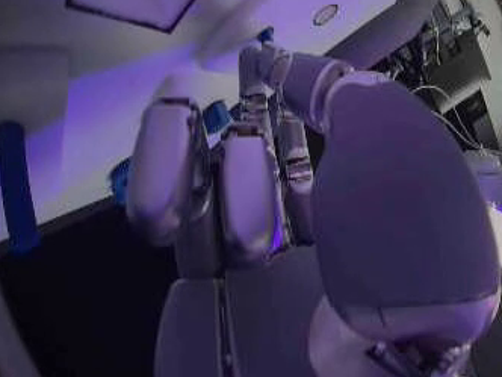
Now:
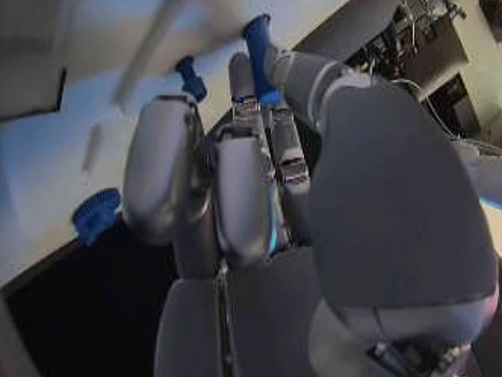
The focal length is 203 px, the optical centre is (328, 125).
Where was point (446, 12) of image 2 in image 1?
[470, 28]
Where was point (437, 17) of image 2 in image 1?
[461, 32]
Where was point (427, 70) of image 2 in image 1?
[449, 84]
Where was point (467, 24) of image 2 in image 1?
[491, 41]
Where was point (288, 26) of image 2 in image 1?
[342, 21]
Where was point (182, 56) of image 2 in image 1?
[261, 28]
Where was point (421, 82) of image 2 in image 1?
[443, 95]
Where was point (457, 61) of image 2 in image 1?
[479, 77]
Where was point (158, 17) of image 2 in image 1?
out of view
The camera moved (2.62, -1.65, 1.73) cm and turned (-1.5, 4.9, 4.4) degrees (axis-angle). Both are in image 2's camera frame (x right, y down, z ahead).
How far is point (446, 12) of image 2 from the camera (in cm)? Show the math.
Match in image 1: (470, 28)
Lens distortion: too large to triangulate
Depth by eye ≈ 131.0 cm
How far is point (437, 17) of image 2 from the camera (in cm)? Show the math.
Match in image 1: (461, 32)
Lens distortion: too large to triangulate
Depth by eye ≈ 132.7 cm
